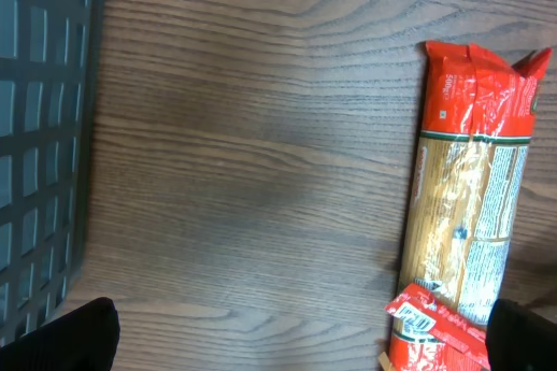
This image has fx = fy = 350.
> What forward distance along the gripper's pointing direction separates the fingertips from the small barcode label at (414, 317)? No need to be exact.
Looks like 6 inches.
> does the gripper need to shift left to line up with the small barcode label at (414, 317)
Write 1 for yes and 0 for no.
0
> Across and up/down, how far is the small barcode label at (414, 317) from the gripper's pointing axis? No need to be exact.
You'd move 4 inches right and 6 inches down.
